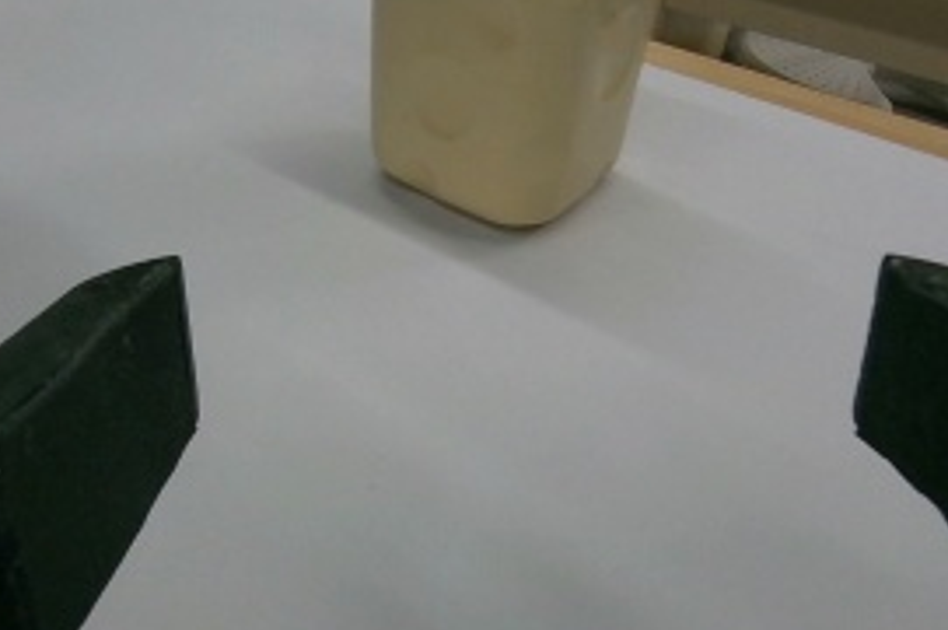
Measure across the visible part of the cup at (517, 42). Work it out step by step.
True size ≈ 9.3 cm
Endpoints: (376, 19), (639, 63)
Size in the image = sqrt((639 - 376)^2 + (63 - 19)^2) = 267 px
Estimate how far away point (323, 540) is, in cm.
17.2
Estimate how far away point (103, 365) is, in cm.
7.3
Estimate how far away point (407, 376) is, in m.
0.216
